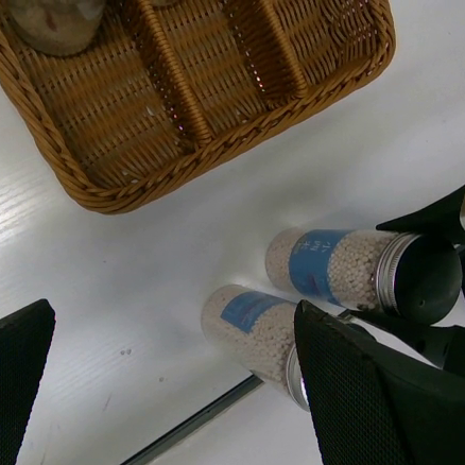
For this image, determine the depth of the wicker tray seen at <182, 85>.
[A] 5.7 inches [B] 11.0 inches
-> B
For alignment with the jar seen at <58, 27>, is a left correction of the hand required?
[A] Yes [B] No
-> A
From the fingertips, how far forward (along the gripper axis) is the jar seen at <58, 27>?
[A] 8.4 inches [B] 16.4 inches
-> A
